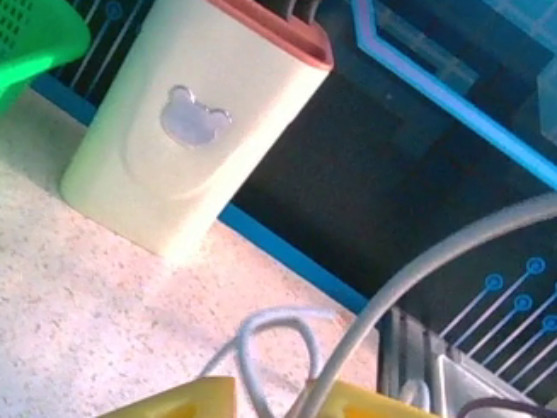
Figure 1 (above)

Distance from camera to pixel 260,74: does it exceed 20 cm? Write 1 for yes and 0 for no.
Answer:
1
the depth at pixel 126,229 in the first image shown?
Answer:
~51.9 cm
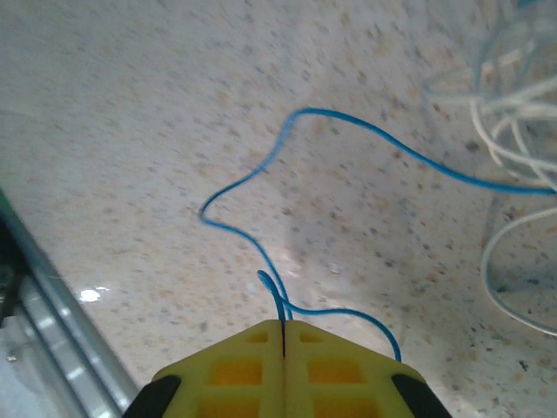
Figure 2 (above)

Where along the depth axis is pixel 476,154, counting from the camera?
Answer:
~10.5 cm
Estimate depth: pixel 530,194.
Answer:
~9.8 cm
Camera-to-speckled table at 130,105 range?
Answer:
~19.8 cm
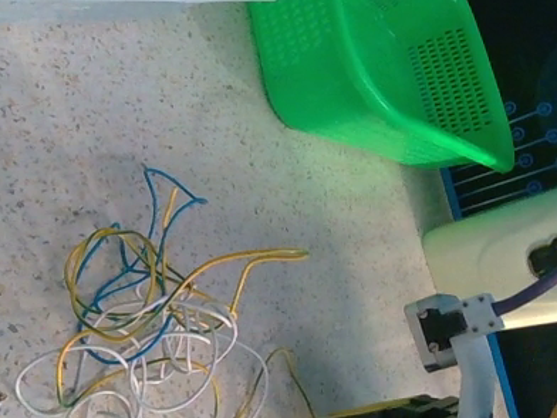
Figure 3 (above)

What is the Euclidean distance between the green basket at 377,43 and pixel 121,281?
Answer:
~48.3 cm
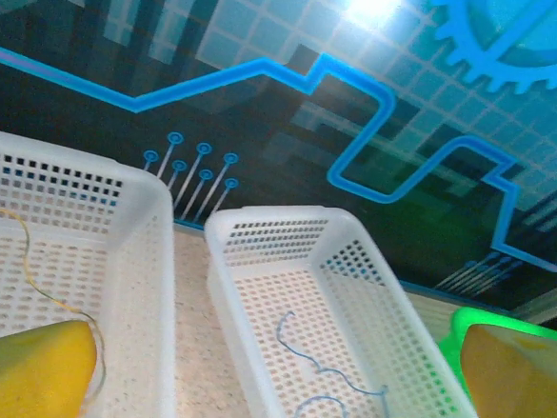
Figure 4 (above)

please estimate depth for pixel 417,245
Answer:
~65.5 cm
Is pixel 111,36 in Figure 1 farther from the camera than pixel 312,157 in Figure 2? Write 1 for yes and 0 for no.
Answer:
1
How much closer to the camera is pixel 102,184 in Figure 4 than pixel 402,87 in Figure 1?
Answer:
21.8 cm
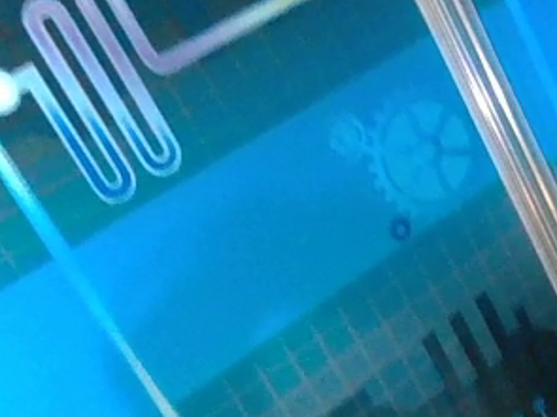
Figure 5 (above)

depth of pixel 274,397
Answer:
~78.8 cm
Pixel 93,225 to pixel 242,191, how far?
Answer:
~15.5 cm
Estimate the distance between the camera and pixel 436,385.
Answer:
~85.4 cm
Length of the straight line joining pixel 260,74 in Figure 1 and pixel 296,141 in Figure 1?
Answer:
~20.8 cm
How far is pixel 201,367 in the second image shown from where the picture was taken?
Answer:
~6.7 cm
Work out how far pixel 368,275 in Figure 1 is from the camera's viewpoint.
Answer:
~69.5 cm
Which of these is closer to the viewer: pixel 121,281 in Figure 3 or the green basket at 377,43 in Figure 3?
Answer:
pixel 121,281 in Figure 3
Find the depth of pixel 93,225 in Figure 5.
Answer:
~73.3 cm
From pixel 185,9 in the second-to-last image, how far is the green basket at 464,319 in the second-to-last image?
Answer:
~56.0 cm
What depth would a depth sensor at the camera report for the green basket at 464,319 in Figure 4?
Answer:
~56.6 cm
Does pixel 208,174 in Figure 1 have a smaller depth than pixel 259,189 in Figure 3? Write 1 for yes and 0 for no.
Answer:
0
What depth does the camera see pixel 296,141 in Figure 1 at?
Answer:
~65.2 cm
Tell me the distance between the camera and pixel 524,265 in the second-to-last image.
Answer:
~73.5 cm
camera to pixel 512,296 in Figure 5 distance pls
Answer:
~89.3 cm
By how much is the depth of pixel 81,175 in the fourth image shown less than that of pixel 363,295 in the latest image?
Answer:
44.2 cm
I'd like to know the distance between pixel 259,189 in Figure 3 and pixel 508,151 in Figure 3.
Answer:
~35.5 cm
